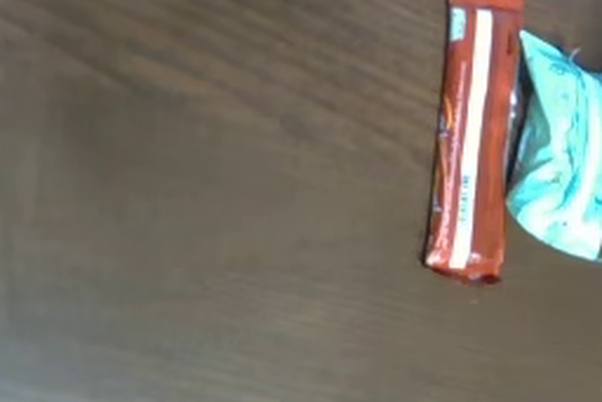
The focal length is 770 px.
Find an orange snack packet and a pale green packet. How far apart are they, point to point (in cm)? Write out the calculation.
Orange snack packet: at (485, 10), depth ~ 45.3 cm
Pale green packet: at (570, 135), depth ~ 45.2 cm
Offset across the image ~ 9.0 cm
Depth offset = 45.3 - 45.2 = 0.1 cm
Straight-line distance = sqrt(offset across the image**2 + depth offset**2) = sqrt(9.0**2 + 0.1**2) = 9.0 cm
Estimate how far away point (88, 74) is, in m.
0.39
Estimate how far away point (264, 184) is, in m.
0.42
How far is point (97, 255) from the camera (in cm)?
39.4
